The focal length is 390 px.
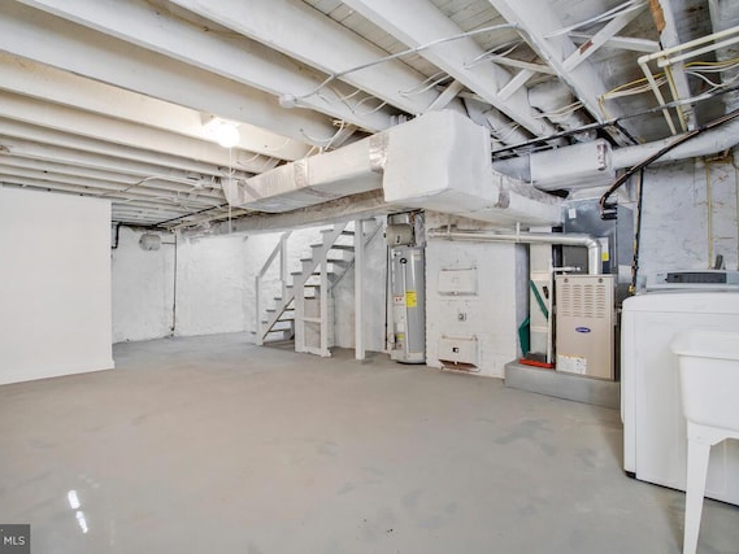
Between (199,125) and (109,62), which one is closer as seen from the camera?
(109,62)

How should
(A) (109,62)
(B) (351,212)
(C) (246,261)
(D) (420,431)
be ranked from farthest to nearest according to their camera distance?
(C) (246,261)
(B) (351,212)
(D) (420,431)
(A) (109,62)

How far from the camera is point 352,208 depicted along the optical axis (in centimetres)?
421

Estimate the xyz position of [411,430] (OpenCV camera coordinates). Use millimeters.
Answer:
(280, 1050, 2662)

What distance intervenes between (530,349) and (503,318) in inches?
17.3

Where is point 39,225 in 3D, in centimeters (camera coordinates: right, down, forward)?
(-370, -58, 421)

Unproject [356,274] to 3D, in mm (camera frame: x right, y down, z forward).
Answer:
(-175, -31, 5009)

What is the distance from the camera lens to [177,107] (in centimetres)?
272

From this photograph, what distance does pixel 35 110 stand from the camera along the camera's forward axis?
249 cm

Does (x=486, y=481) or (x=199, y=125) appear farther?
(x=199, y=125)

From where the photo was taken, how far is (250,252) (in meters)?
8.32

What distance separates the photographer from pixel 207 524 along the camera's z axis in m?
1.63

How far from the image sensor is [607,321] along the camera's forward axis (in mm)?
3257

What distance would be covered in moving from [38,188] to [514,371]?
6024mm

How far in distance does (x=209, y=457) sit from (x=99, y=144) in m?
2.63

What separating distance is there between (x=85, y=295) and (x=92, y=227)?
2.69ft

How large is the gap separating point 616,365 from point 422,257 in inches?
89.0

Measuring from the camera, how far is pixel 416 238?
484cm

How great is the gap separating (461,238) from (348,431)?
2.39 metres

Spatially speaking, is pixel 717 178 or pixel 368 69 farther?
pixel 717 178

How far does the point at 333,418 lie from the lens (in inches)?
114

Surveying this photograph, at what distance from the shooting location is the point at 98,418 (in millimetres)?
2892

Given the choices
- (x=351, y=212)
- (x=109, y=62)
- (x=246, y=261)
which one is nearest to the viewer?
(x=109, y=62)
